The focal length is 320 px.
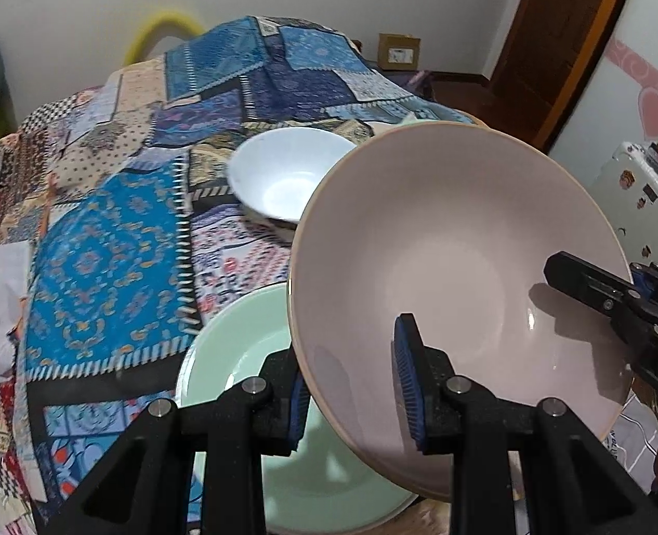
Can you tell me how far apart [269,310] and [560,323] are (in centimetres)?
19.7

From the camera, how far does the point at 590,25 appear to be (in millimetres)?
887

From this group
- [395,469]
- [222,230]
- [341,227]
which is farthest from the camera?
[222,230]

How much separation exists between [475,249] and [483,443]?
0.372ft

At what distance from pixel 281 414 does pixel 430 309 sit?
0.09 metres

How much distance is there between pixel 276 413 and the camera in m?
0.07

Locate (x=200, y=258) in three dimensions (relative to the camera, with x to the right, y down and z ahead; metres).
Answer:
(-0.120, -0.007, 0.281)

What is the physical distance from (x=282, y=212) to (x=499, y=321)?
24.0cm

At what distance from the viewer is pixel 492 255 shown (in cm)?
14.8

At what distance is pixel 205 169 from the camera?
0.33 m

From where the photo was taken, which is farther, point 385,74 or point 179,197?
point 385,74

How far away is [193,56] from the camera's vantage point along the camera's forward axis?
59.8 cm

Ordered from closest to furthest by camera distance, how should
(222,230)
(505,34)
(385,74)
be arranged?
1. (222,230)
2. (385,74)
3. (505,34)

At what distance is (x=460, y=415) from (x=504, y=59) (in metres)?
2.43

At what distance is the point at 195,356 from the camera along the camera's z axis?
0.691 ft

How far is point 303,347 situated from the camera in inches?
3.42

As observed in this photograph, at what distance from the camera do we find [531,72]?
4.752 feet

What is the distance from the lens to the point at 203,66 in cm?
59.5

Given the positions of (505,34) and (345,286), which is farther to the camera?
(505,34)

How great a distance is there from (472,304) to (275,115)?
1.473 ft

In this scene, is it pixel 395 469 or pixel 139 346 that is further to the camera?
pixel 139 346

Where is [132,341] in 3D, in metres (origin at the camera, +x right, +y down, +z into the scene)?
(-0.176, 0.069, 0.242)

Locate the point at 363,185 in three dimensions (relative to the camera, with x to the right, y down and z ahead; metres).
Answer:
(0.013, -0.031, 0.118)
